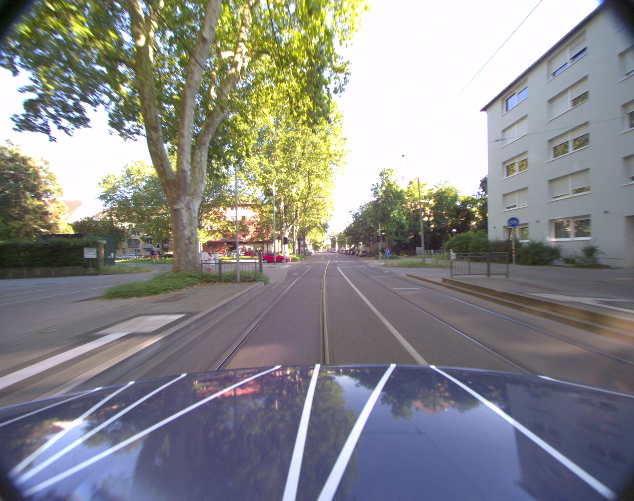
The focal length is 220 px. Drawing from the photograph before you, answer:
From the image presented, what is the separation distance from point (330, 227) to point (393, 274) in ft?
184

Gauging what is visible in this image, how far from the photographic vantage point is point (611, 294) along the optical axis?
676cm

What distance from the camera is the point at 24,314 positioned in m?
6.22

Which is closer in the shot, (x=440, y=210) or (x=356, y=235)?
(x=440, y=210)

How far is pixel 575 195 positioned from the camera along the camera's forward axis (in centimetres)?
1440

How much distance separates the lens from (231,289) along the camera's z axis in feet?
25.9

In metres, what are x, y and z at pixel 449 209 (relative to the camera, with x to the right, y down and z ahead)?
(27.44, -9.07, 46.59)

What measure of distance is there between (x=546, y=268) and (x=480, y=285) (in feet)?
36.1

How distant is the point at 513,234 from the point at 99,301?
89.6 feet

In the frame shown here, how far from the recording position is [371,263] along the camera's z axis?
24713mm

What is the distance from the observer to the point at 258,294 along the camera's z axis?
794 centimetres

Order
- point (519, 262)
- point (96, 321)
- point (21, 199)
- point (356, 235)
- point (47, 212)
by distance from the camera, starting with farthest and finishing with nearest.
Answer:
point (356, 235) → point (47, 212) → point (21, 199) → point (519, 262) → point (96, 321)

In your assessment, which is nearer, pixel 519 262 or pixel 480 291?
pixel 480 291

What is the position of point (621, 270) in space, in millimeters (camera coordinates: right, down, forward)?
(16129, 928, 11829)

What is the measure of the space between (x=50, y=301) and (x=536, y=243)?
27463 mm

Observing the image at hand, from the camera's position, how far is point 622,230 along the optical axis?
1199 centimetres

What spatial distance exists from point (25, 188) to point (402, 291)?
141ft

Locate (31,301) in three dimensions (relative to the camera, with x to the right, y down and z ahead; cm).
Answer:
(-1038, 175, 805)

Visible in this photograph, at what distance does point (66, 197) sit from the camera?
30.6m

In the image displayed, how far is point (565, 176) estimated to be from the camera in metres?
14.8

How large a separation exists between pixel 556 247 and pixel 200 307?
21.7 m

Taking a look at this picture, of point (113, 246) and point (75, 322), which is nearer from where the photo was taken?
point (75, 322)

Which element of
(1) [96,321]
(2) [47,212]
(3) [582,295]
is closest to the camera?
(1) [96,321]
